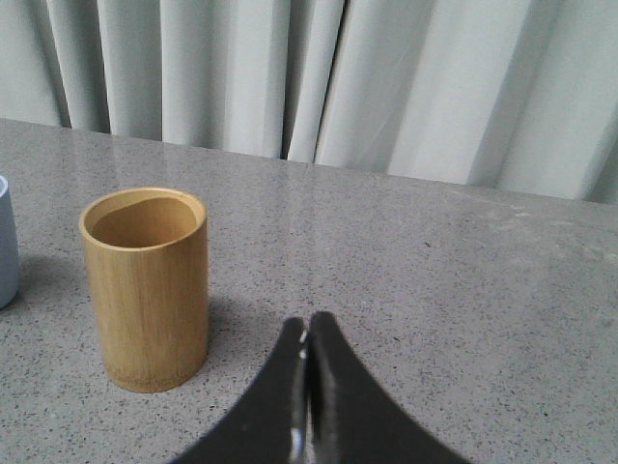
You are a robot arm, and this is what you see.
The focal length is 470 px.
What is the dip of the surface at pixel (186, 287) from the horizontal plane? around 90°
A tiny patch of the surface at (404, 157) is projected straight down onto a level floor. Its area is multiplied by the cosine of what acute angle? around 89°
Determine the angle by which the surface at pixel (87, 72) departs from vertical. around 0°
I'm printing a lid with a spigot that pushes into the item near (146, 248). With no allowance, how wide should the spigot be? around 7.7cm
